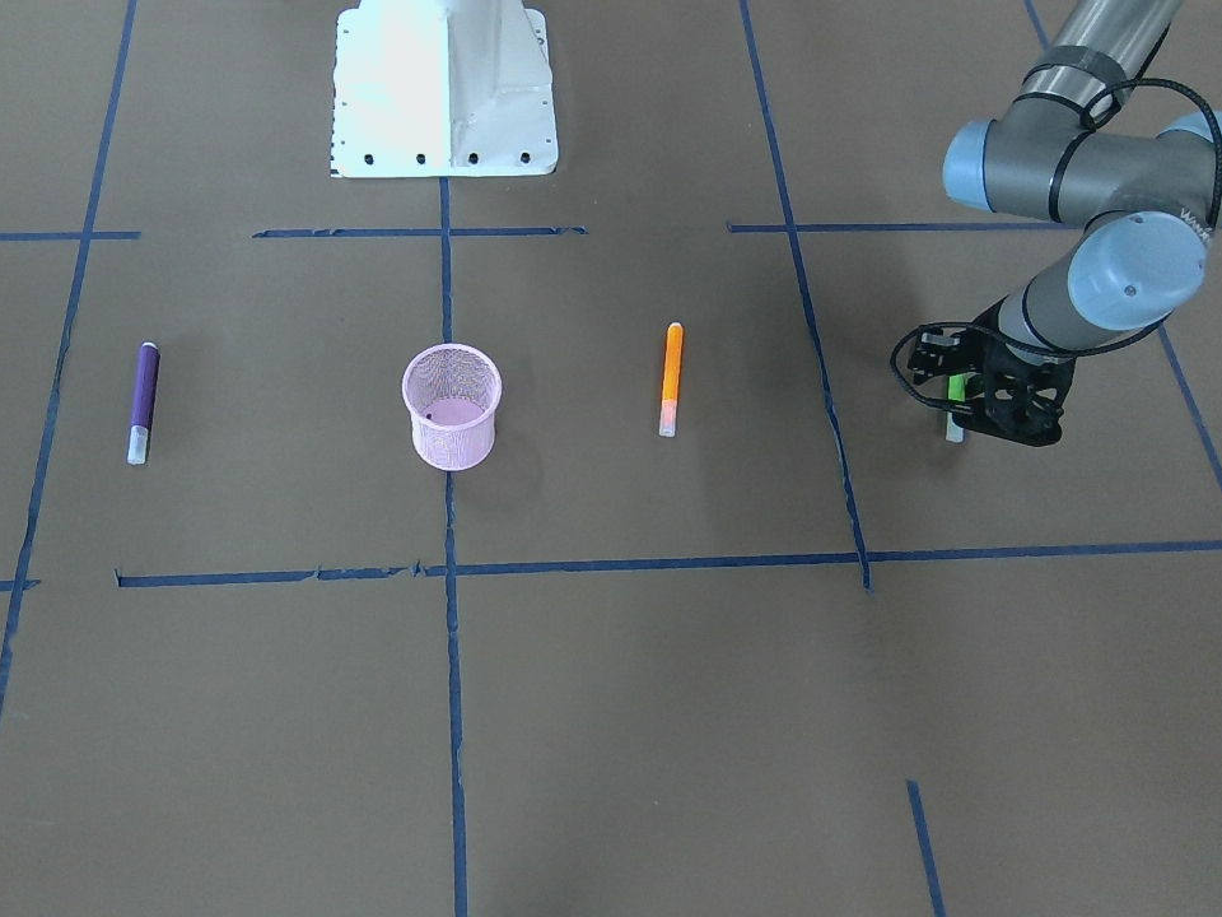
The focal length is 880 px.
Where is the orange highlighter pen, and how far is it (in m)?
(672, 380), 0.921 m
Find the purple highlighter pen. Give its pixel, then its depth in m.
(148, 366), 0.901 m
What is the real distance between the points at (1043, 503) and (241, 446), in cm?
81.0
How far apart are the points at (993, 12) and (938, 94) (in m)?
0.185
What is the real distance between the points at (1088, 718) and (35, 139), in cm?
126.2
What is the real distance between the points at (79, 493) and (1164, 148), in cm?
96.8
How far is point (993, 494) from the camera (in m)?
0.888
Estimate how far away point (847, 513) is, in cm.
88.0
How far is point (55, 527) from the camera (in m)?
0.838
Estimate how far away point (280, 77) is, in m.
1.079
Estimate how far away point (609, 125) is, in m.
1.075
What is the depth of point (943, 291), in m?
0.996
